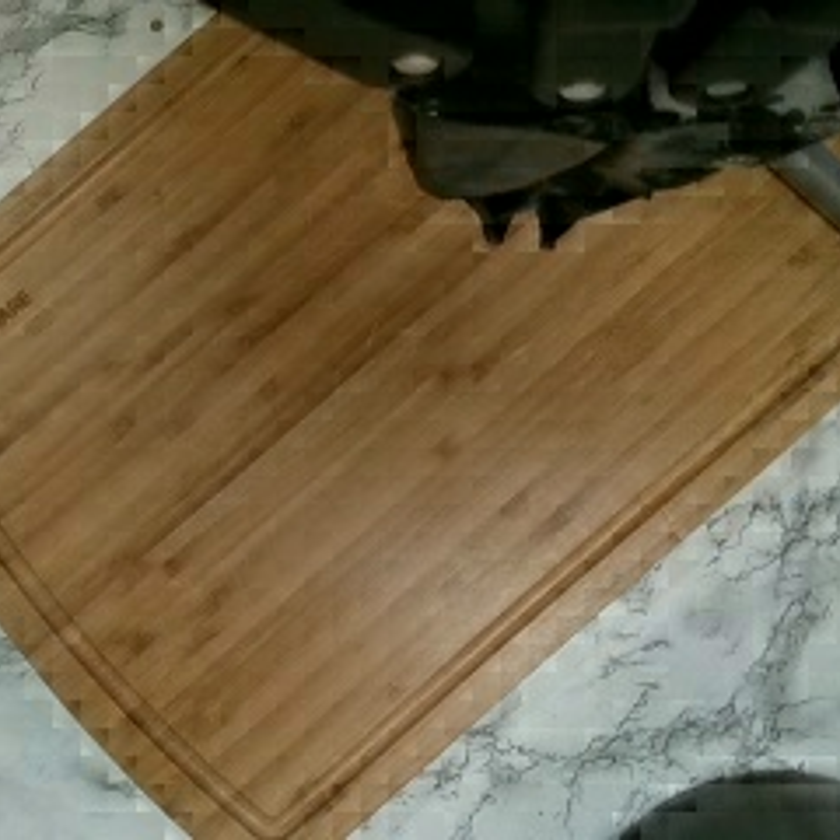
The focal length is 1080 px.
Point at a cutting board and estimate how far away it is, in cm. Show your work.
Location: (365, 474)
Edges: (128, 93), (591, 618)
Apparent size = √((591 − 128)² + (618 − 93)²) = 700 px
Real size ≈ 29.7 cm
Depth = focal length × real size / apparent size = 1080 × 29.7 / 700 = 45.8 cm
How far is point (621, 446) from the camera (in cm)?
43.2
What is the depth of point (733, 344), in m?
0.43
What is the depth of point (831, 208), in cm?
42.3
